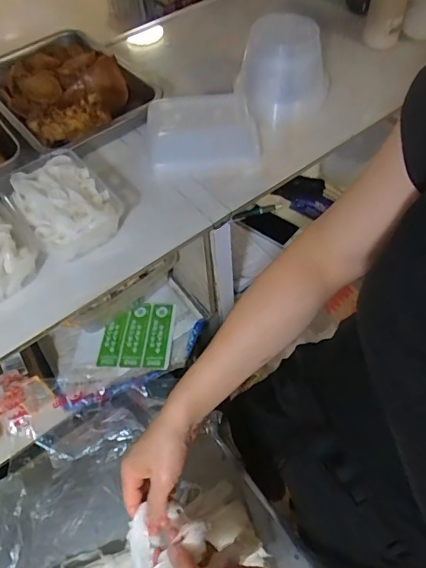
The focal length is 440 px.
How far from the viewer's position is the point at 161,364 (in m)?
0.69

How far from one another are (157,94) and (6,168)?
25.6cm

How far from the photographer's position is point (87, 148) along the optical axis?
0.65 metres

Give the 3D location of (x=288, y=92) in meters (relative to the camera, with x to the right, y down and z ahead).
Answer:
(0.106, -0.270, 0.621)

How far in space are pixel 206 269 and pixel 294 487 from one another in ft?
1.07

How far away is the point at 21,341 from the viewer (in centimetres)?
48.8

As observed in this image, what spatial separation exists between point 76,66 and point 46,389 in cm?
52.0

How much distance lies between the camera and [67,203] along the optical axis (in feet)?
1.75

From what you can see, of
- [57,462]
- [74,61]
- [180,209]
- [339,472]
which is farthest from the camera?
[74,61]

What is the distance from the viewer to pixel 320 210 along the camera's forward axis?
2.820 feet

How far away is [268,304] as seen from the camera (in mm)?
438

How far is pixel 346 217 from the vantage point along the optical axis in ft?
1.28

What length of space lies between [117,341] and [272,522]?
1.155ft

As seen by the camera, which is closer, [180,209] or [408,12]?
[180,209]

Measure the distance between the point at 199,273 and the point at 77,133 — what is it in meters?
0.28

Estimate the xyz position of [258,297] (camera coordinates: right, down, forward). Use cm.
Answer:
(4.6, 1.4, 44.4)

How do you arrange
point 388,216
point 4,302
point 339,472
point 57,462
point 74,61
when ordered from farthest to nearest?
point 74,61 > point 57,462 > point 4,302 > point 339,472 > point 388,216

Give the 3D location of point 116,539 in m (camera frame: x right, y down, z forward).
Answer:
(-0.129, 0.341, 0.588)

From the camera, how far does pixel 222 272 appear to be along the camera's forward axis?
66.5 cm

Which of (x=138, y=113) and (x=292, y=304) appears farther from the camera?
(x=138, y=113)

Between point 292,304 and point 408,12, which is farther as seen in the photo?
point 408,12

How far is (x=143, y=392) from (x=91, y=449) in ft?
0.40

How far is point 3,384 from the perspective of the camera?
591mm
